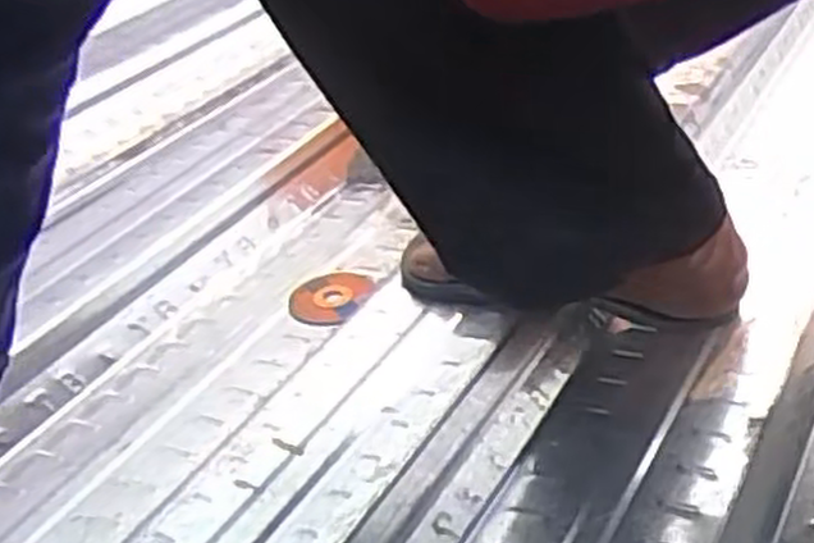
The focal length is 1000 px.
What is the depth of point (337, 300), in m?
0.828
